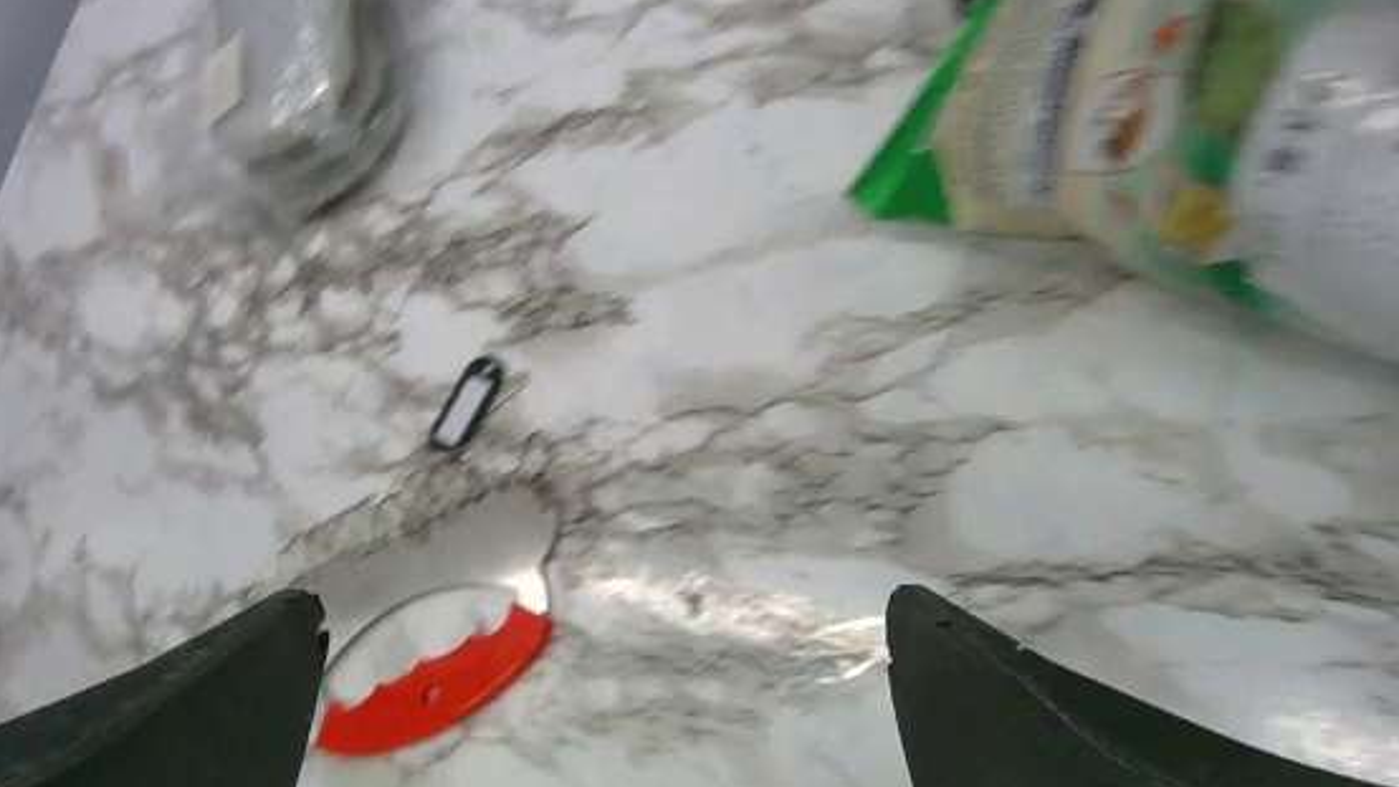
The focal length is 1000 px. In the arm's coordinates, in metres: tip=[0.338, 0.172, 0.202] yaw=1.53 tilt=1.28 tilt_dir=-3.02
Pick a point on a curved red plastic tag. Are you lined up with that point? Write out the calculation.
Curved red plastic tag: at (449, 687)
Where the gripper would land if lowered straight down: (904, 734)
Offset right in the picture ≈ -0.171 m
Offset up in the picture ≈ 0.027 m
Picture right, in the arm's axes = (cos(yaw), sin(yaw)) = (cos(1.53), sin(1.53)) = (0.041, 0.999)
Picture up, in the arm's axes = (-sin(yaw), cos(yaw)) = (-0.999, 0.041)
Move = offset right × picture right + offset up × picture up = -0.171 × (0.041, 0.999) + 0.027 × (-0.999, 0.041) = (-0.034, -0.170) m
New position = tip + move = (0.338, 0.172) + (-0.034, -0.170) = (0.304, 0.002) m
Length of the move = √((-0.034)² + (-0.170)²) = 0.173 m
Lined up (within 0.02 m)? 0.173 ≥ 0.02, so no
